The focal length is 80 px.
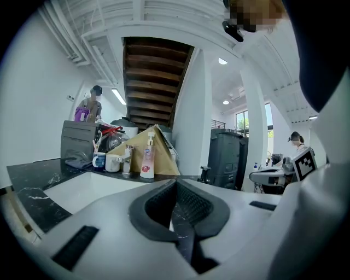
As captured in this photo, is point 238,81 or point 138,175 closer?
point 138,175

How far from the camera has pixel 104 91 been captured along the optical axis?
201.4 centimetres

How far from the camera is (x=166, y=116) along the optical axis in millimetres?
2285

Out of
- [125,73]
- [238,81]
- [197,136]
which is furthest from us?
[238,81]

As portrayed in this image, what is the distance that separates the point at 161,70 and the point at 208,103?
4.263 ft

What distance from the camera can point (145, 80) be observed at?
4.961 ft

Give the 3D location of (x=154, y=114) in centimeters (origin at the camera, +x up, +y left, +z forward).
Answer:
(73.9, 58.6, 220.1)

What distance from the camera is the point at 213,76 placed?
2834mm

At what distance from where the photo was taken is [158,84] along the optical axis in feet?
5.191

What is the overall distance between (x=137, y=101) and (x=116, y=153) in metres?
1.889

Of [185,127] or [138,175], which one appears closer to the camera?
[138,175]

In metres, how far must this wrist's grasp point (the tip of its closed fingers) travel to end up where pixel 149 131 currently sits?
0.403

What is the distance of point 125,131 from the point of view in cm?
124.8

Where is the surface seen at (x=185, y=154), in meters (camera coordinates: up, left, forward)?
(-0.207, -0.155, 1.259)

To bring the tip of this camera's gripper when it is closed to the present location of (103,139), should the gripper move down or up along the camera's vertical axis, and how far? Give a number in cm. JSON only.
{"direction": "up", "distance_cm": 6.1}

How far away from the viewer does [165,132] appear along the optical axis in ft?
4.943

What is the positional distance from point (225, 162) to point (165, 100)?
68.96 inches

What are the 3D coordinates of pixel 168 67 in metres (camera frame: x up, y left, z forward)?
(1.417, 0.144, 1.292)

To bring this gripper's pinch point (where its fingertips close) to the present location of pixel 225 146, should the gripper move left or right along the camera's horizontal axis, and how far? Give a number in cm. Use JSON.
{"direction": "right", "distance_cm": 61.0}

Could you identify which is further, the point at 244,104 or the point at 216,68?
the point at 244,104

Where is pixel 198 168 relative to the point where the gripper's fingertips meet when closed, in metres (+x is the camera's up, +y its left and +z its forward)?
(-0.239, -0.232, 0.704)

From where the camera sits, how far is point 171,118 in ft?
7.643

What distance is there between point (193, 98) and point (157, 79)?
962 millimetres

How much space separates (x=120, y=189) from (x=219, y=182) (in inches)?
40.81

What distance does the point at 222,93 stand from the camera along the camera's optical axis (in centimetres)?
385.3

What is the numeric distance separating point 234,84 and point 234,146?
392.8 cm

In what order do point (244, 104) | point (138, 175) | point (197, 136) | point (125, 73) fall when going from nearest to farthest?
point (138, 175) → point (197, 136) → point (125, 73) → point (244, 104)
